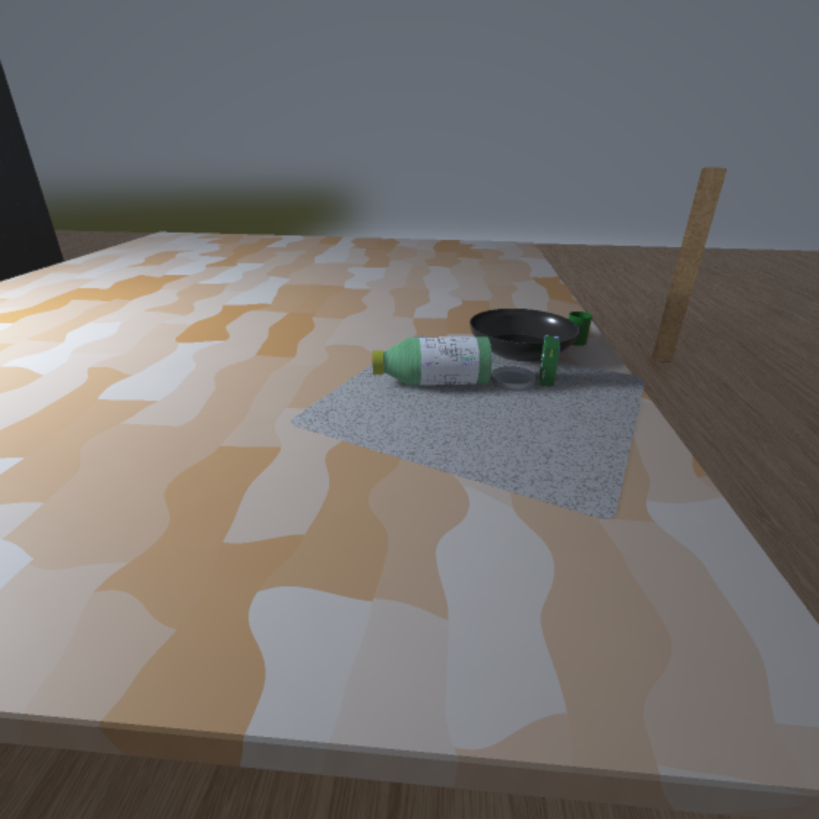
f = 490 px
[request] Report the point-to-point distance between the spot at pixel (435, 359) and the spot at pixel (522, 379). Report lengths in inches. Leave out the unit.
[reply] 4.9
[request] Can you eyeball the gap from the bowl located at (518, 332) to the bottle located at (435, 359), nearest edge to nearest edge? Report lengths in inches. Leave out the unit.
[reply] 1.2
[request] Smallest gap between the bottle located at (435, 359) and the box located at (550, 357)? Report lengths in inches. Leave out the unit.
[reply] 2.6
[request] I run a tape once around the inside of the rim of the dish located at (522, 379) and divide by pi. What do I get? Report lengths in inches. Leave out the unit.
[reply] 2.0
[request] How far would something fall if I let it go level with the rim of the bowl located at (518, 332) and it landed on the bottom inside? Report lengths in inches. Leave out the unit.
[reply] 1.3
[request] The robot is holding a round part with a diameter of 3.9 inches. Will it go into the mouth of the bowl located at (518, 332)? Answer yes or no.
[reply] yes
